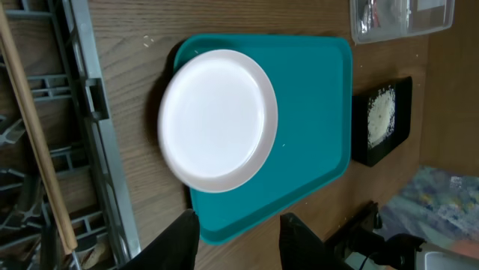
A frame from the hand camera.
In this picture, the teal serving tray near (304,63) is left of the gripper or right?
Right.
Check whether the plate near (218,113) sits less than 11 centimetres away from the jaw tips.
No.
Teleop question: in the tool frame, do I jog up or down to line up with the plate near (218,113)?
Down.
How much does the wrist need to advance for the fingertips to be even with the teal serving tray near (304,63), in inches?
~15.6 inches.
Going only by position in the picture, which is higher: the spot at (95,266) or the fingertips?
The fingertips.
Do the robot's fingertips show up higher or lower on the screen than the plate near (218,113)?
Lower.
